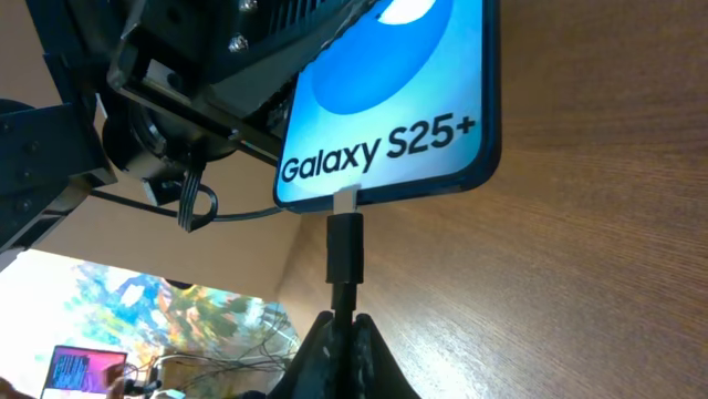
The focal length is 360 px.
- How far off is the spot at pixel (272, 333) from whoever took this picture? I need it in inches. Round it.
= 101
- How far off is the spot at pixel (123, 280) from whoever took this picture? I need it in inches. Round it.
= 89
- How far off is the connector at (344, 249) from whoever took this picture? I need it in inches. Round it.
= 4
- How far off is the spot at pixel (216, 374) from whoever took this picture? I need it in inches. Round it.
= 90
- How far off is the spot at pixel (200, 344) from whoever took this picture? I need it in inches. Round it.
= 96
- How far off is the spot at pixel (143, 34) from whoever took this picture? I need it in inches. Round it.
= 6
